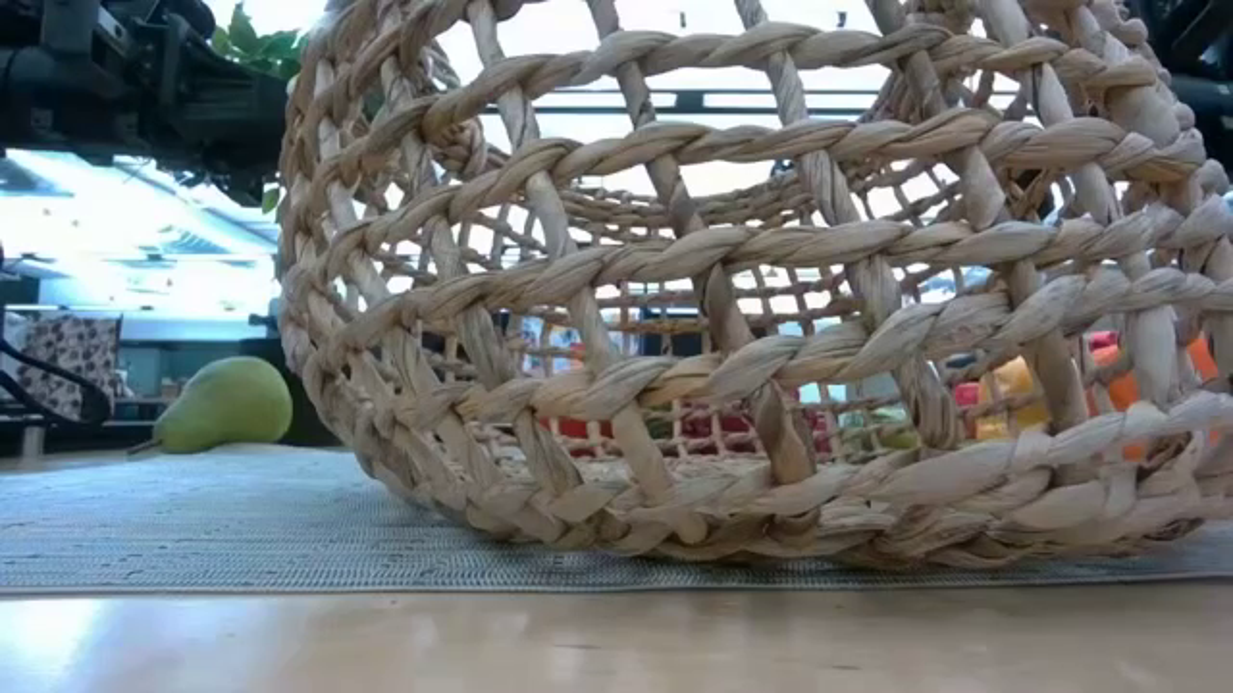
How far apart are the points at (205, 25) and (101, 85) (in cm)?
14.1
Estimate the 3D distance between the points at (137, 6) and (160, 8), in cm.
5.1
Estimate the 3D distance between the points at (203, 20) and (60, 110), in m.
0.104
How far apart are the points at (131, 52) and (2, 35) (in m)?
0.126
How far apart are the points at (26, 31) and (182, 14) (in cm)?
8.0
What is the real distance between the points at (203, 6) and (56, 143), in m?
0.119
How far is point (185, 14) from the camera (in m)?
0.381
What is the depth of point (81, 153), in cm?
36.7
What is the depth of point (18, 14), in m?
0.355
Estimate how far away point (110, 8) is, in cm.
28.7
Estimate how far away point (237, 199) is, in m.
0.434
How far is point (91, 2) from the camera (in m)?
0.282
